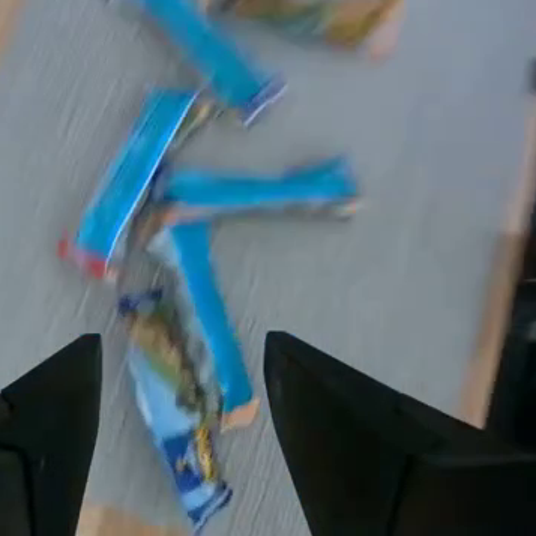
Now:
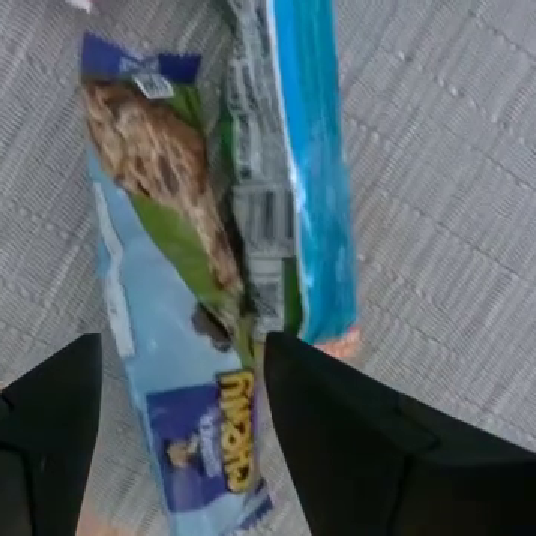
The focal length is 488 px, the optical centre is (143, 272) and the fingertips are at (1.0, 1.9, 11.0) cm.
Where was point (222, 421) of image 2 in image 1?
[196, 448]
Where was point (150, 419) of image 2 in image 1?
[166, 451]
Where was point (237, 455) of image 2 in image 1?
[208, 463]
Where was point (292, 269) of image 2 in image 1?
[216, 375]
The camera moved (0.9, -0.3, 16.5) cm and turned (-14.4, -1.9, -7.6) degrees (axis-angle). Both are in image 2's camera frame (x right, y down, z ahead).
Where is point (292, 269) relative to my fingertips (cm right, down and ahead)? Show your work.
Match in image 1: (216, 375)
Lens distortion: small
Without the rotation = (216, 375) rotated by (14.4, 1.9, 7.6) degrees = (225, 261)
Shift in x = 225 − 292 = -67 px
Pixels from centre = 225 − 143 = 82 px
Depth = (focal length × move right − pixels from centre × move ahead) ÷ shift = (488 × 0.9 − 82 × 16.5) ÷ (-67) = (439.2 − 1353) ÷ (-67) = -913.8 ÷ (-67) = 13.6 cm
Right of the camera = (x − centre x) × depth ÷ focal length = (292 − 143) × 13.6 ÷ 488 = 4.2 cm
Down from the camera = (y − centre y) × depth ÷ focal length = (269 − 272) × 13.6 ÷ 488 = -0.1 cm
From the fingertips = (right, down, depth) − fingertips = (4.2, -0.1, 13.6) − (1.0, 1.9, 11.0) = (3.2, -2.0, 2.6) cm
Between the fingers? no
